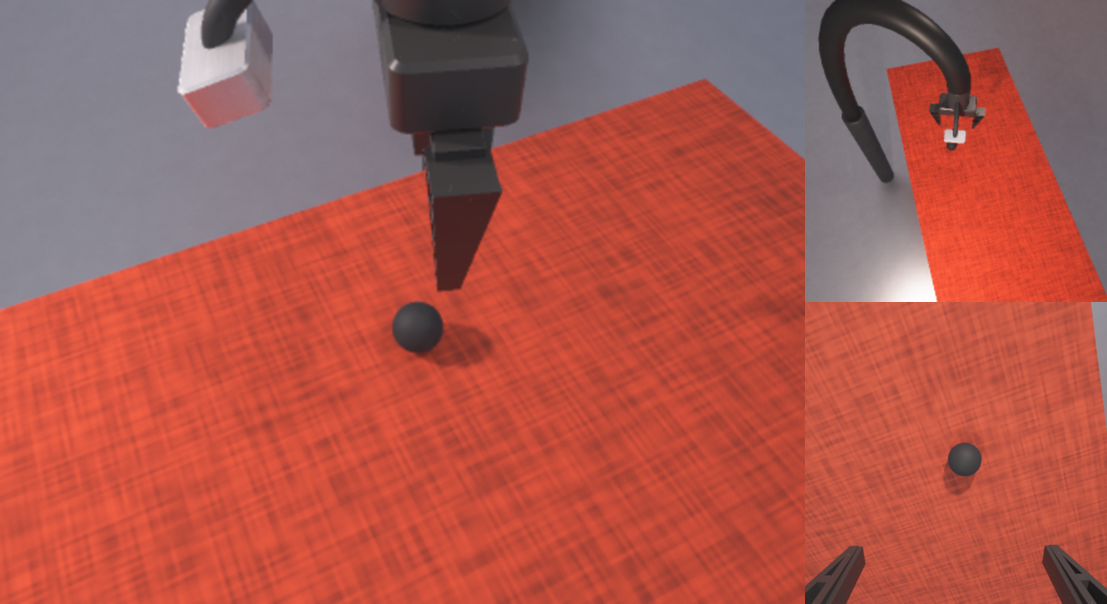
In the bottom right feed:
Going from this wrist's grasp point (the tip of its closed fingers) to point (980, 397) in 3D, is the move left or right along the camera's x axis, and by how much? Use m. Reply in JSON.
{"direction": "right", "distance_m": 0.030}

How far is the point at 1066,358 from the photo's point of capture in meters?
0.237

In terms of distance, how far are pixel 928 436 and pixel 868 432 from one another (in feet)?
0.236

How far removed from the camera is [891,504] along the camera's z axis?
29.2 cm

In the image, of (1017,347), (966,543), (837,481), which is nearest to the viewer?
(1017,347)

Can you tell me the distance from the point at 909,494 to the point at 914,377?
14.9 centimetres

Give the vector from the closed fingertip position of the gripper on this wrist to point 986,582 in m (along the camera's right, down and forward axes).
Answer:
(0.049, 0.147, 0.218)

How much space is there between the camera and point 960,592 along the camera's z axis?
348 millimetres

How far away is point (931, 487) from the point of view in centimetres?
28.5

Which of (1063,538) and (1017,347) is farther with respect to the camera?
(1063,538)

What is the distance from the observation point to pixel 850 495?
0.939ft

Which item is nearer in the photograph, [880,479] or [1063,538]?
[880,479]

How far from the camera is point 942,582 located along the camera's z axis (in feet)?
1.114

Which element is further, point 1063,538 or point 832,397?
point 1063,538

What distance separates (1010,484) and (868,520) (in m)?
0.202

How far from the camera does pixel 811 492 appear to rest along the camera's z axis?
0.284m

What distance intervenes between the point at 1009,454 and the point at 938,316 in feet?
0.569

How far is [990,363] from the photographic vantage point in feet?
0.776

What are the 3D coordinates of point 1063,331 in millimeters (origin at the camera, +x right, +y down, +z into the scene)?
(114, -128, 228)

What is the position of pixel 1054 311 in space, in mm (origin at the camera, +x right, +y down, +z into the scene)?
(102, -146, 222)

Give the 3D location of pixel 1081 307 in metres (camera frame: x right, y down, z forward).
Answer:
(0.129, -0.149, 0.221)

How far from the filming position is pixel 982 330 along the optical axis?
0.742ft

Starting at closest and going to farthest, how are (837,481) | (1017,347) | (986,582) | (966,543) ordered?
(1017,347) < (837,481) < (966,543) < (986,582)

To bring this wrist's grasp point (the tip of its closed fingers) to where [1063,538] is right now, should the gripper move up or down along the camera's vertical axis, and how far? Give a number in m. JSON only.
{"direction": "down", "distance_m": 0.068}

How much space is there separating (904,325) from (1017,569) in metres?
0.363

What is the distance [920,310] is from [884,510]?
0.245 metres

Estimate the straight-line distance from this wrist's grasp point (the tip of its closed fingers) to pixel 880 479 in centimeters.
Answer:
18.6
